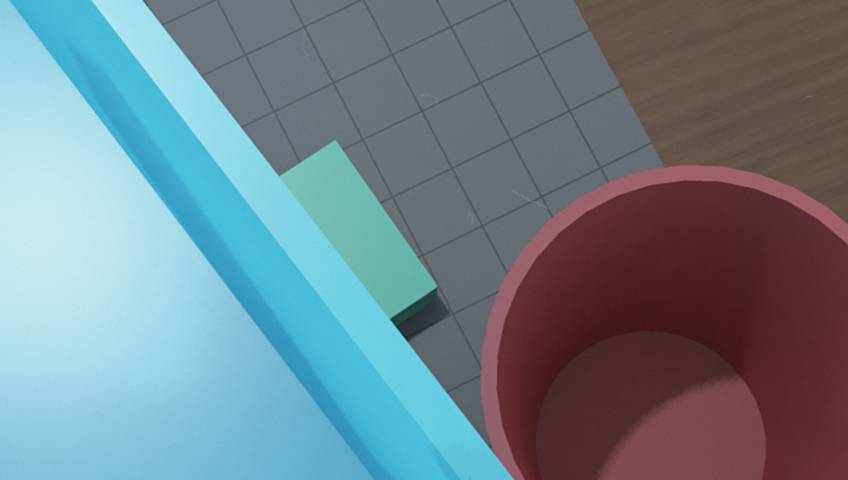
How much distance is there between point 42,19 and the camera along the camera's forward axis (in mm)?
478

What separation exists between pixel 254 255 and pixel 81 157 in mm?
135

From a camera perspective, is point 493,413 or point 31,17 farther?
point 31,17

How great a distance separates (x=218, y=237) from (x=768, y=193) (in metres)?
0.109

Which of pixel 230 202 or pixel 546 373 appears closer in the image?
pixel 230 202

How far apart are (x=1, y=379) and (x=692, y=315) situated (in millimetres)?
159

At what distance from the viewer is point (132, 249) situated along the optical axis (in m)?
0.518

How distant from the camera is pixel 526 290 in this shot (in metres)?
0.433

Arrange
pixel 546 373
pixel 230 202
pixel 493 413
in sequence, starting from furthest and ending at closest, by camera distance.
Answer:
pixel 546 373 > pixel 493 413 > pixel 230 202

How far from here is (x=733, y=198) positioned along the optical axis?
0.435 metres

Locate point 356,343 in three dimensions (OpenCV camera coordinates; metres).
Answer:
(-0.010, 0.016, 0.344)

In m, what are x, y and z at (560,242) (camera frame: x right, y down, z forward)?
(0.027, 0.000, 0.432)

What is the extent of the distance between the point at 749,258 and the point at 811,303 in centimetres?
1.6

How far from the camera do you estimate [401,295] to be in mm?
505

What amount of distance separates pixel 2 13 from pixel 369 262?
0.109 meters

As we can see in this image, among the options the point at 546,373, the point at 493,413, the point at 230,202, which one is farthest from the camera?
the point at 546,373

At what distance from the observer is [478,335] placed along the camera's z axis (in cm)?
51.7

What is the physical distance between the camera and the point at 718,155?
1459 millimetres

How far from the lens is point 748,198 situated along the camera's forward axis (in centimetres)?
43.4

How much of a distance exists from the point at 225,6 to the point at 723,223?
149 mm

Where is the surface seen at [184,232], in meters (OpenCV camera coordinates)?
(-0.056, -0.002, 0.519)

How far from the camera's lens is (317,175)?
51.2cm
